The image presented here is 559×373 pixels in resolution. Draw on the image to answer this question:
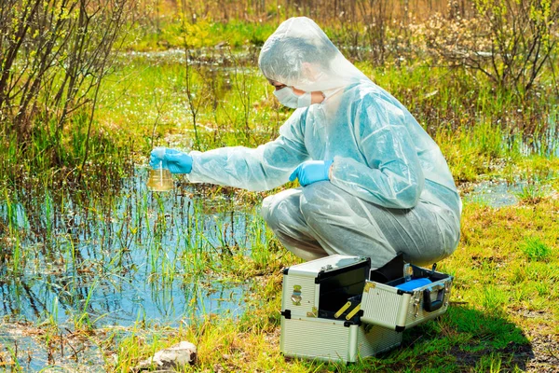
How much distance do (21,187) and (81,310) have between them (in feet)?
11.9

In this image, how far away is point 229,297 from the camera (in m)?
8.05

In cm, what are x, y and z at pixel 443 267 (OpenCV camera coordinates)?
(84, 41, 839)

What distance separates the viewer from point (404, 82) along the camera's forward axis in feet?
56.8

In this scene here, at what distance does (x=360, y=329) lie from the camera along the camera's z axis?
20.2 feet

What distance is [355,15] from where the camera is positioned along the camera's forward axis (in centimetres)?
2690

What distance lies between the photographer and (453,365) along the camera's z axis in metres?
6.30

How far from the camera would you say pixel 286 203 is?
7350 millimetres

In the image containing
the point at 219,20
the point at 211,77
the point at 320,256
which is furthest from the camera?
the point at 219,20

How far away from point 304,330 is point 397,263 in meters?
0.56

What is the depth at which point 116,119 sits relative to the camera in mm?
14693

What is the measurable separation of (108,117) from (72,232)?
5.01 metres

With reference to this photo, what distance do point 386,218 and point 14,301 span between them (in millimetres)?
2079

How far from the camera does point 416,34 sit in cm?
1796

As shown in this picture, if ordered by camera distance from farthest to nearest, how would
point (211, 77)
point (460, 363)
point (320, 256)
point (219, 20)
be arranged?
point (219, 20) > point (211, 77) > point (320, 256) > point (460, 363)

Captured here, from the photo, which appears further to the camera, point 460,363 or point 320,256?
point 320,256

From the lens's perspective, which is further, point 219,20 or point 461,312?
point 219,20

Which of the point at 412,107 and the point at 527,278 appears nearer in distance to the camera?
the point at 527,278

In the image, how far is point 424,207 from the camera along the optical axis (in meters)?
6.94

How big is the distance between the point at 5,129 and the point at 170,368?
231 inches

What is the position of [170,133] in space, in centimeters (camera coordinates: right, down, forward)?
(-99, -48, 1490)

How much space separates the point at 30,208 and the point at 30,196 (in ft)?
1.22

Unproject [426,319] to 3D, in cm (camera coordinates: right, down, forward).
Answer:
(58, 52, 644)
